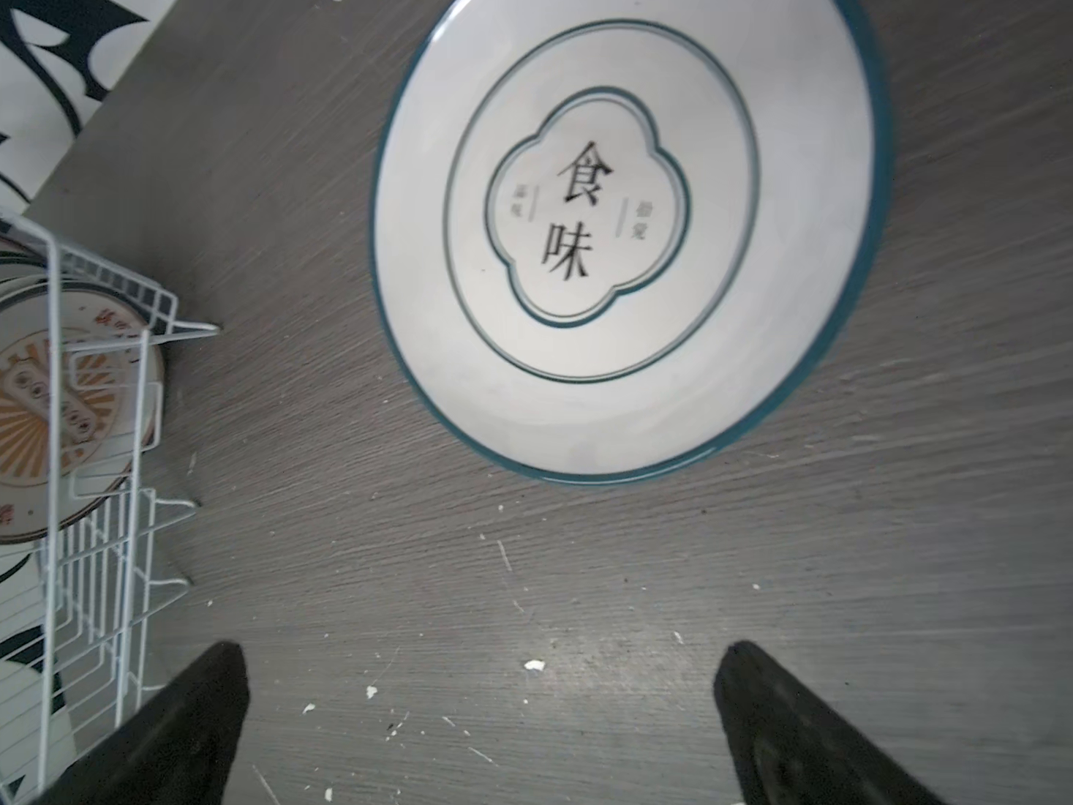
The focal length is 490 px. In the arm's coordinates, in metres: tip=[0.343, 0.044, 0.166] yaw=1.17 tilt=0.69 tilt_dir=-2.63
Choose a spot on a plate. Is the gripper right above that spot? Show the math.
Plate: pixel (636, 162)
Going straight down, the gripper lands at: (682, 487)
Error right in the image ≈ -0.015 m
Error up in the image ≈ 0.128 m
Image right, in the arm's axes = (cos(yaw), sin(yaw)) = (cos(1.17), sin(1.17)) = (0.390, 0.921)
Image up, in the arm's axes = (-sin(yaw), cos(yaw)) = (-0.921, 0.390)
Move = error right × image right + error up × image up = -0.015 × (0.390, 0.921) + 0.128 × (-0.921, 0.390) = (-0.124, 0.036) m
Goal = tip + move = (0.343, 0.044) + (-0.124, 0.036) = (0.219, 0.080) m
Distance to move = √((-0.124)² + 0.036²) = 0.129 m
Lined up (within 0.02 m)? 0.129 ≥ 0.02, so no
